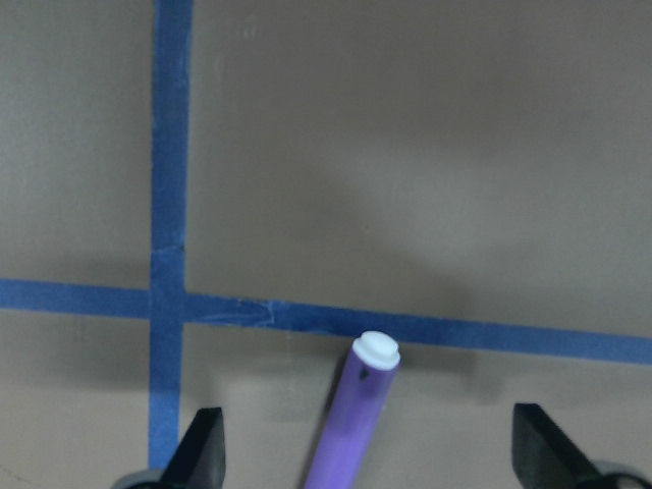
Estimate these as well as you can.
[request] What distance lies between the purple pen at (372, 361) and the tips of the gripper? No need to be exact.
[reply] 1 inch
